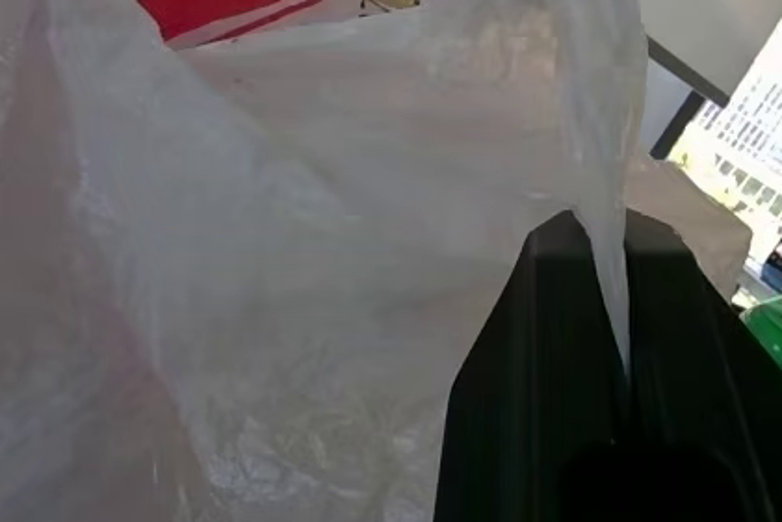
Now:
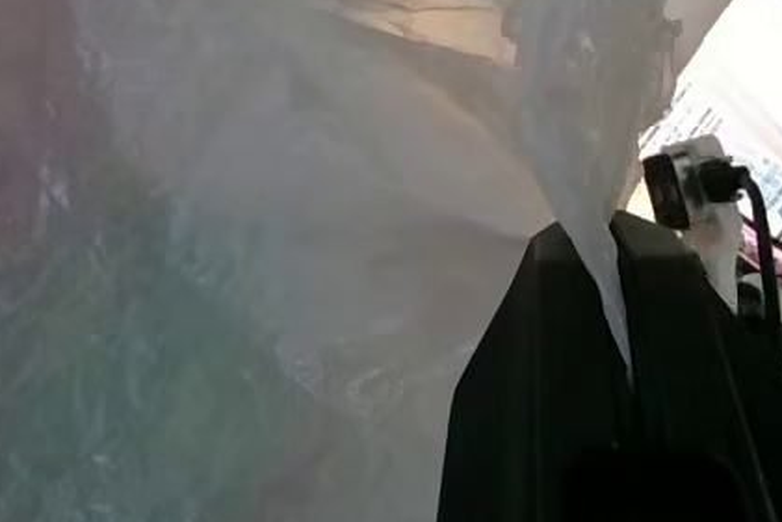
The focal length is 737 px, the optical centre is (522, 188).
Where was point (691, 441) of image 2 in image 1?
on the gripper
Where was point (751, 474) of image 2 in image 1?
on the gripper
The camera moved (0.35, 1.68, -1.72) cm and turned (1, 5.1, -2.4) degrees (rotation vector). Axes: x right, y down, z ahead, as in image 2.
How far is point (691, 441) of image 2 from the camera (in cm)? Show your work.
In image 1: it moves with the camera, so can't triangulate
Estimated depth ≈ 6.1 cm
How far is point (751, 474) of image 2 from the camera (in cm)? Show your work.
In image 1: it moves with the camera, so can't triangulate
Estimated depth ≈ 5.9 cm
